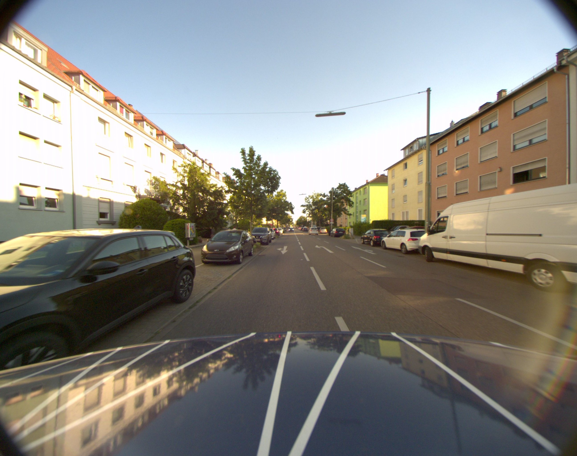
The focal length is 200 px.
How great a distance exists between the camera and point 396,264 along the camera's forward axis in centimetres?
971

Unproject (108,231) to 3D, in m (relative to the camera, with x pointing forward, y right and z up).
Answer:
(16.14, -14.39, -0.06)

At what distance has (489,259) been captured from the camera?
251 inches

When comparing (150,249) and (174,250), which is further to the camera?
(174,250)

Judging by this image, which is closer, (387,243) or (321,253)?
(321,253)

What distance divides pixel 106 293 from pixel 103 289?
0.71 feet

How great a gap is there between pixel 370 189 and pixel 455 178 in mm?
24957

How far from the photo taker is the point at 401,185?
34.4m

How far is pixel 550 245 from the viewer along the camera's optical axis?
4890mm

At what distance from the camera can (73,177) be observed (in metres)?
13.3

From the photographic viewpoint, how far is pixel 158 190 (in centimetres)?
1880

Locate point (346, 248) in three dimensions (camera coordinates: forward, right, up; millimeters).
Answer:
(16087, 4540, -1473)

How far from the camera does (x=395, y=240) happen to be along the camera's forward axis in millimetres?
13084

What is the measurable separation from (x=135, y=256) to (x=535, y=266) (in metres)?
8.99

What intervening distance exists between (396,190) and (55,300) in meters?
40.9

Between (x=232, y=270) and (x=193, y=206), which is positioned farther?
(x=193, y=206)

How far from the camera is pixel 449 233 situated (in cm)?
801

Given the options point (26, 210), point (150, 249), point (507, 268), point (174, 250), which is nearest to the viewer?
point (150, 249)

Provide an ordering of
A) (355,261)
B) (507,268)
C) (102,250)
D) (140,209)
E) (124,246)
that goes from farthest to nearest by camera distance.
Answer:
1. (140,209)
2. (355,261)
3. (507,268)
4. (124,246)
5. (102,250)

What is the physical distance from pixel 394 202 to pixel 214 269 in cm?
3655

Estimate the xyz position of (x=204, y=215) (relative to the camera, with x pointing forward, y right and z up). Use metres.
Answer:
(20.36, -8.55, 1.51)

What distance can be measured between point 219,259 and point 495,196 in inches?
951

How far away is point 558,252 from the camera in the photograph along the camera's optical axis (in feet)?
15.5
